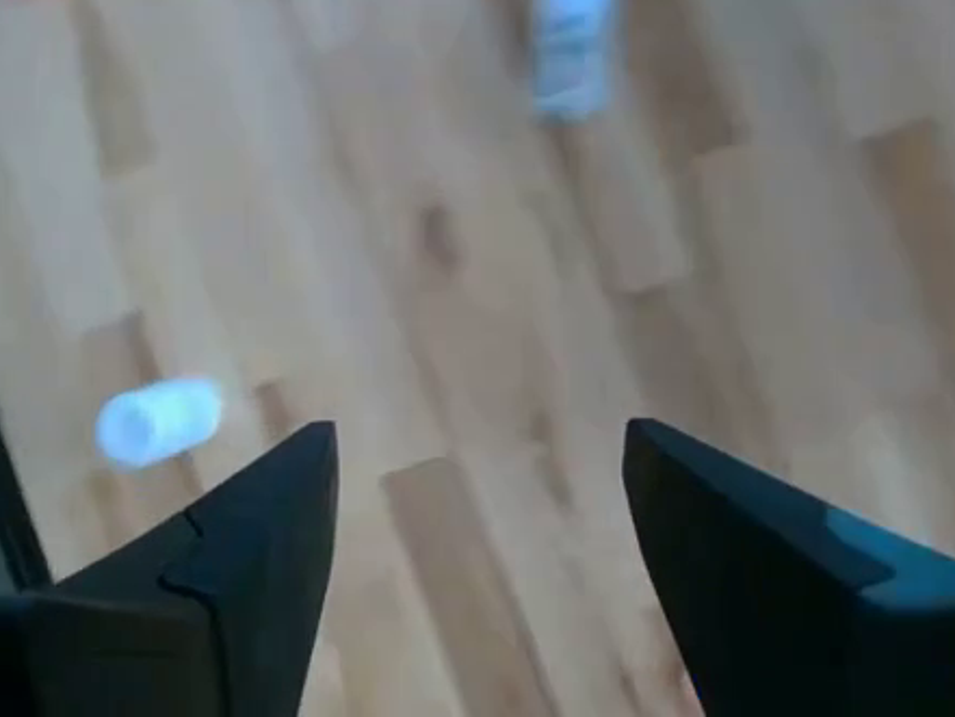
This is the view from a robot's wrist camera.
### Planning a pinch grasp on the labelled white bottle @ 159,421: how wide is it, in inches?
1.2 inches or so.

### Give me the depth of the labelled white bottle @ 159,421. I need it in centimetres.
Around 29.5 centimetres.

